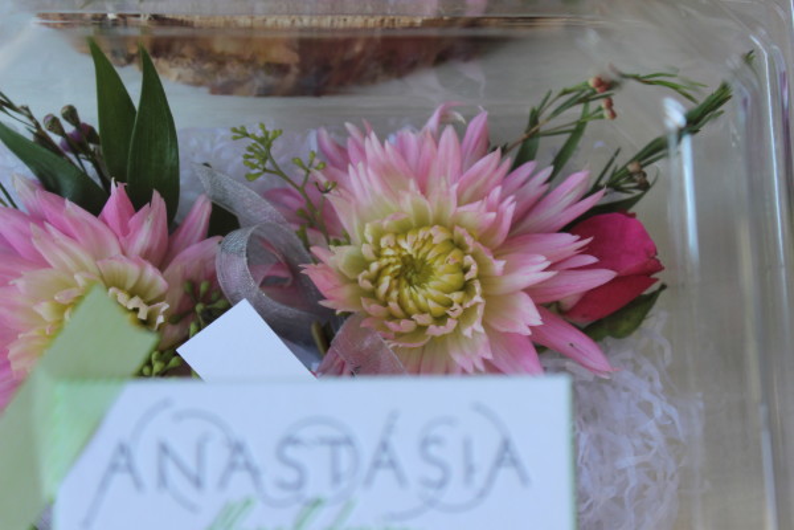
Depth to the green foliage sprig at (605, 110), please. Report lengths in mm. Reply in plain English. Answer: In this image, the depth of the green foliage sprig at (605, 110) is roughly 337 mm.
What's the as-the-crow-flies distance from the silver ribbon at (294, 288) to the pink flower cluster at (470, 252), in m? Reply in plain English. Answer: The segment joining the silver ribbon at (294, 288) and the pink flower cluster at (470, 252) has a length of 0.052 m.
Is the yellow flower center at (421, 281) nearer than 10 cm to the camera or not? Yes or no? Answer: No
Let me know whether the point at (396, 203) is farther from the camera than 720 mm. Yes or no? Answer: No
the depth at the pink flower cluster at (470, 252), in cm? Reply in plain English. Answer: The estimated depth of the pink flower cluster at (470, 252) from the camera is 29.3 cm.
